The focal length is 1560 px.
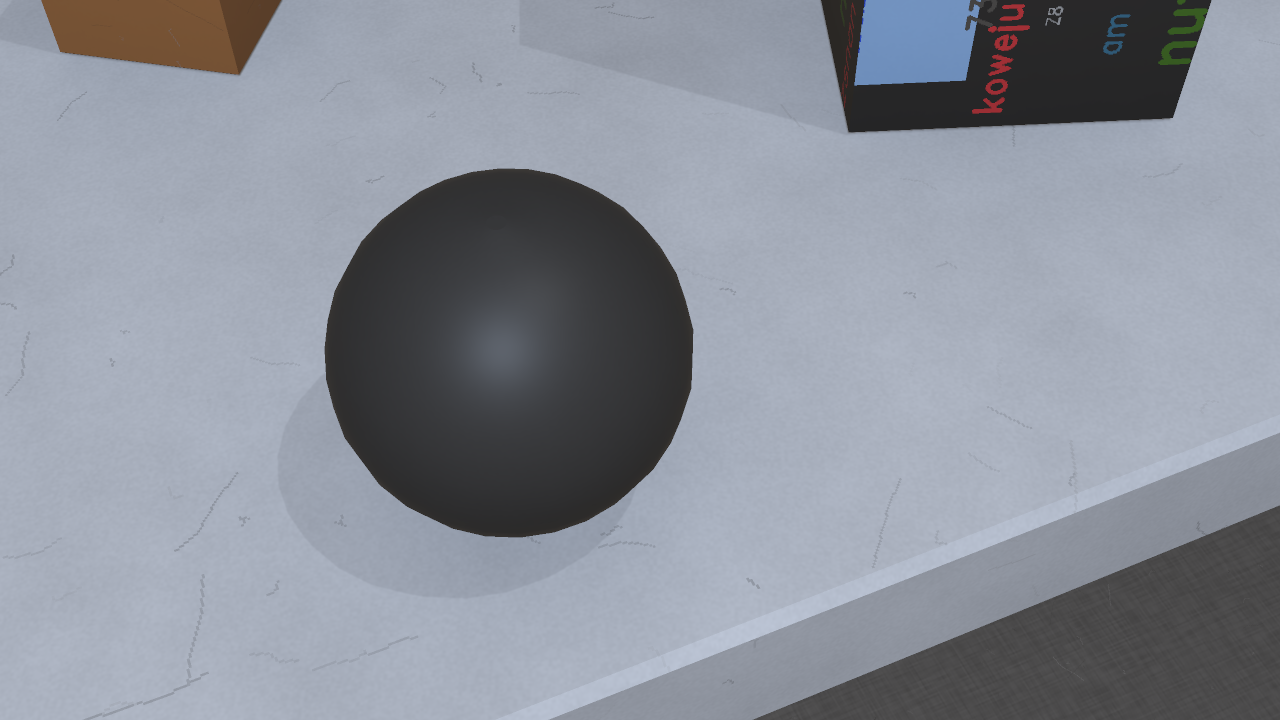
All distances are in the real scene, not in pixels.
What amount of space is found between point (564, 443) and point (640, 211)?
87 mm

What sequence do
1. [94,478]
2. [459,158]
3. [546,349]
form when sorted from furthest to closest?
[459,158], [94,478], [546,349]

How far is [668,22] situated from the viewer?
317 millimetres

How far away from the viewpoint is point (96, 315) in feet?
0.88

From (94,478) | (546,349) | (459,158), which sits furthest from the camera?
(459,158)

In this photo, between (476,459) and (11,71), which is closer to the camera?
(476,459)

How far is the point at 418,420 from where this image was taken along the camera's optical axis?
0.20 m

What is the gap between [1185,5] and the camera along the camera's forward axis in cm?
27.5

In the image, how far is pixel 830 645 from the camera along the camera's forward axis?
0.787ft

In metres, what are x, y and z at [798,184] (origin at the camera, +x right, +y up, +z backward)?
(0.029, 0.032, -0.286)

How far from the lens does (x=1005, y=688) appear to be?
1.25 metres

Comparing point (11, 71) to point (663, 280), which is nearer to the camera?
point (663, 280)

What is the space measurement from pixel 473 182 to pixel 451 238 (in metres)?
0.01

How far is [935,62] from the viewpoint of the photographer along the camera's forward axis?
28.2cm

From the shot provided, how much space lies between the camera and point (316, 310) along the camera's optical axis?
0.27 m

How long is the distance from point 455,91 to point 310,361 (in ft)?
0.23

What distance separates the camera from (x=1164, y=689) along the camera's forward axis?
1247 millimetres

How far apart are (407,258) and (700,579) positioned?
66 millimetres

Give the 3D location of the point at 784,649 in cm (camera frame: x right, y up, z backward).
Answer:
(2.2, -4.3, -23.4)

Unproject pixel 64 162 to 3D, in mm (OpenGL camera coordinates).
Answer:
(-108, 37, -292)

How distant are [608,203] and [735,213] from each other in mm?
67
